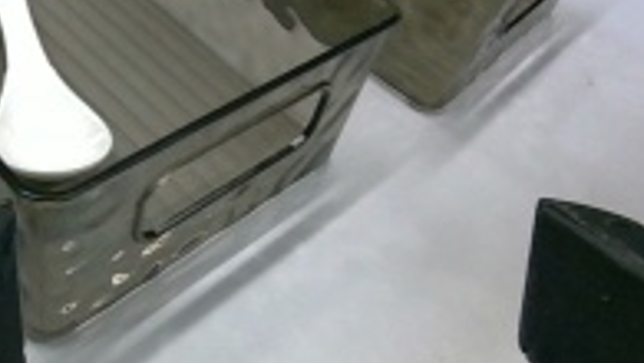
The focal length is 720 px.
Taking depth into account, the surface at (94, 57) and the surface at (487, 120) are 0.187 meters apart.
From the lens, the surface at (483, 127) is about 0.354 meters away.
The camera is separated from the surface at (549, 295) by 0.096 meters.
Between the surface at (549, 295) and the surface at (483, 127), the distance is 0.265 meters.
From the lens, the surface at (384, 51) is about 0.342 meters away.
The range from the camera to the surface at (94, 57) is 0.304 meters.
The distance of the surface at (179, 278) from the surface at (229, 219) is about 0.029 meters.
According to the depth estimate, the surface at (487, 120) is 0.359 meters from the camera.
